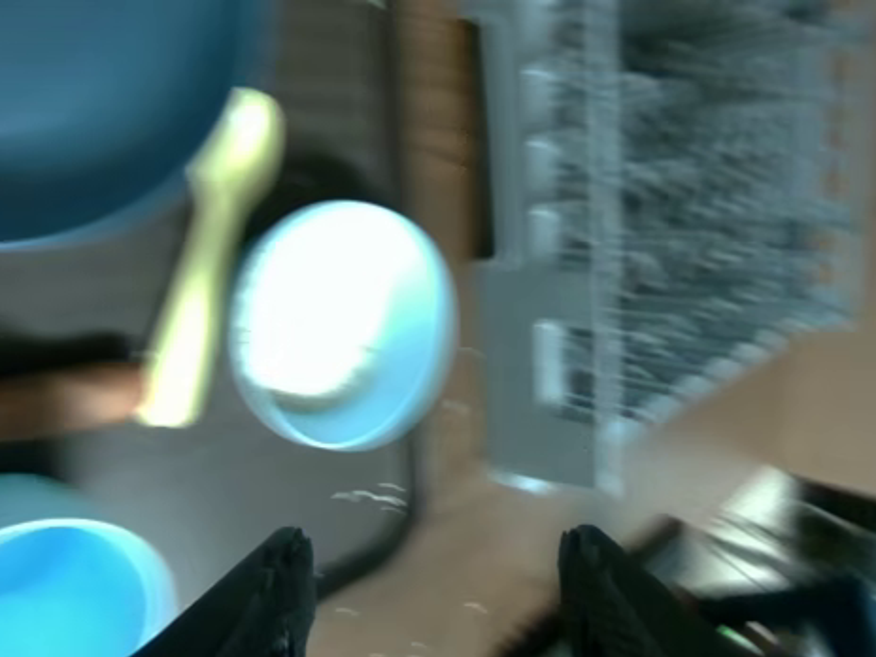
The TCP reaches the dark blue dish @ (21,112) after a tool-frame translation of 16 centimeters left, 5 centimeters up and 18 centimeters forward.
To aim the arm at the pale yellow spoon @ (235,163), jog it 9 centimeters left and 2 centimeters up.
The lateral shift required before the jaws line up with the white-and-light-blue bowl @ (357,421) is 4 centimeters left.
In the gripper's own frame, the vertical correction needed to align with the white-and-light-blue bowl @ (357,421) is 11 centimeters down.
